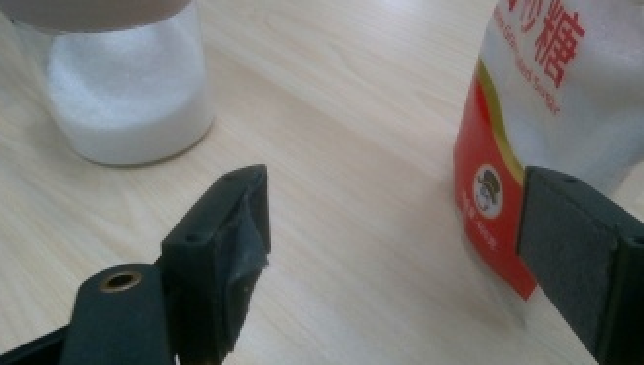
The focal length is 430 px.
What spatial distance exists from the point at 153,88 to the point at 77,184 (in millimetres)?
63

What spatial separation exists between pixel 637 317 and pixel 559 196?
0.03 metres

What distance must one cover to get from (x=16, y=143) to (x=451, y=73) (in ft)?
0.91

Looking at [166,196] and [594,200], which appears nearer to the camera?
[594,200]

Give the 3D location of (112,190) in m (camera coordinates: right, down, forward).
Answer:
(-0.102, 0.004, 0.217)

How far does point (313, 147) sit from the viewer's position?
0.24m

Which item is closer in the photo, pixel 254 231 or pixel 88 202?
pixel 254 231

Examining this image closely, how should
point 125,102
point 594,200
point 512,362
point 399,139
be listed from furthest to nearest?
point 399,139 > point 125,102 > point 512,362 > point 594,200

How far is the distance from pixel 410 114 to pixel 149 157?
15.6cm

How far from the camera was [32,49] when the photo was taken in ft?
0.61

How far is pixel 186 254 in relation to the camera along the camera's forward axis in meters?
0.07

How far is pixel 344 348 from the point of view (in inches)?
6.42

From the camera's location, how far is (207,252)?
6.9cm

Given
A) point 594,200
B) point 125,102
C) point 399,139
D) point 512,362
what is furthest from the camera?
point 399,139

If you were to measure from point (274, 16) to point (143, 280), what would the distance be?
0.33m

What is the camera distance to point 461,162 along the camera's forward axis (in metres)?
0.20

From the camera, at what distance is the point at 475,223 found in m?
0.19

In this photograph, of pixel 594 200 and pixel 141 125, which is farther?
pixel 141 125

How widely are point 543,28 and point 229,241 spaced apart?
0.12 meters

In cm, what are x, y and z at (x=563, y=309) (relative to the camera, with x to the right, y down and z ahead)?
(4.7, 2.5, 8.1)

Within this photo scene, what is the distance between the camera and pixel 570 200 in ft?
0.26

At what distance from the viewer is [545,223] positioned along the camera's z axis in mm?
86

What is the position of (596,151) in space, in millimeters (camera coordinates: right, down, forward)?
(84, -9, 123)
